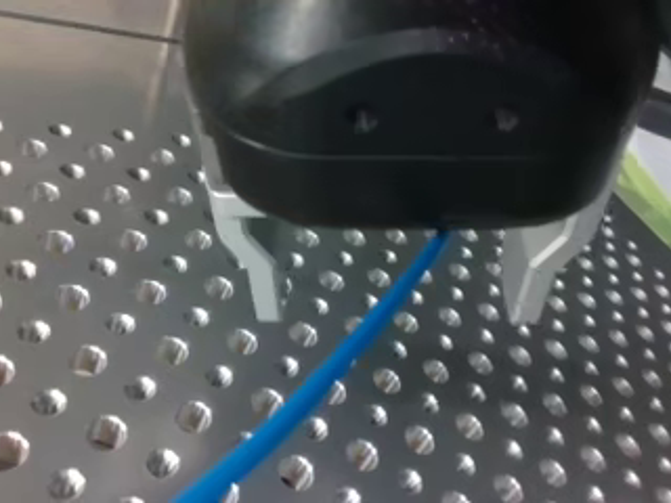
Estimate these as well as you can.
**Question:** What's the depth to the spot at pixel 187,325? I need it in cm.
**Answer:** The depth is 17.3 cm.

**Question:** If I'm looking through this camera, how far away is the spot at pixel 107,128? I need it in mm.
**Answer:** Around 220 mm.

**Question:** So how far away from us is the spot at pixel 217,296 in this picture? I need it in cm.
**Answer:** 18.5 cm.

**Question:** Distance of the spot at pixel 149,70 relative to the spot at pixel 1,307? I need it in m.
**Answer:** 0.133 m

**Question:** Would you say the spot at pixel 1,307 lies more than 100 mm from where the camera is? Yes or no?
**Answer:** yes

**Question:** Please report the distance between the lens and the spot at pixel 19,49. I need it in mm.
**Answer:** Roughly 232 mm.

